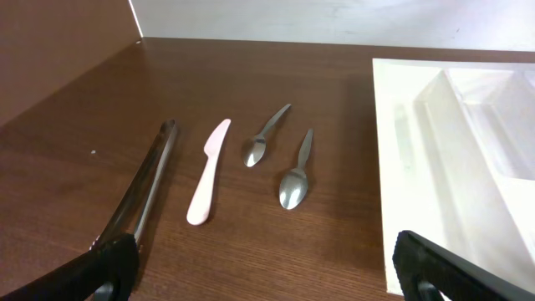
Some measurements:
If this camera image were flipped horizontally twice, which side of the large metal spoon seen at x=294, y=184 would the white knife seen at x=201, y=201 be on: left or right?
left
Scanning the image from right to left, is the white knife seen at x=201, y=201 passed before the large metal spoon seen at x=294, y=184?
no
